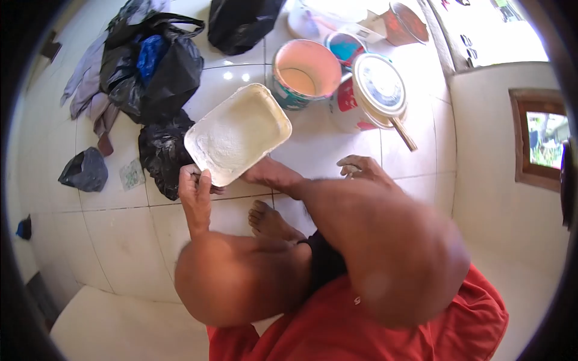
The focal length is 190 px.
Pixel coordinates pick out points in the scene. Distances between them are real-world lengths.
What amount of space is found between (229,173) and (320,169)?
29.1cm

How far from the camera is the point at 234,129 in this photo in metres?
0.38

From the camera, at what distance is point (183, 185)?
0.958 ft

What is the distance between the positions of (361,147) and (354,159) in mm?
216

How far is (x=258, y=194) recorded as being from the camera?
0.52 meters

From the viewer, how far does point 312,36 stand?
1.459 feet

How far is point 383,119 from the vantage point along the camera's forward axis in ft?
1.31

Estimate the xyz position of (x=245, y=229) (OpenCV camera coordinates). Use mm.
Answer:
(-135, 134, 523)

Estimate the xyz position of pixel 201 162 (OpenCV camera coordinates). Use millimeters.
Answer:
(-181, -42, 338)

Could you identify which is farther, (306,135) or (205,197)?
(306,135)

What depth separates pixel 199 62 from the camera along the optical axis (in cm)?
38.9

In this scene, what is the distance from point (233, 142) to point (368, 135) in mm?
447

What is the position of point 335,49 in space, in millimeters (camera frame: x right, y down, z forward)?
(144, -444, 486)

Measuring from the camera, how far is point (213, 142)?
0.38 meters

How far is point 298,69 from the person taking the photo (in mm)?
494

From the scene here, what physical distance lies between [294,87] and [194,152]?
38.6 centimetres

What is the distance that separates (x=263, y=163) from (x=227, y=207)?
6.62 inches

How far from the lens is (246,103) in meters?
0.38

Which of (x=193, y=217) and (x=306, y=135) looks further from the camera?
(x=306, y=135)

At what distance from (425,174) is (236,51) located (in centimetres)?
90.4
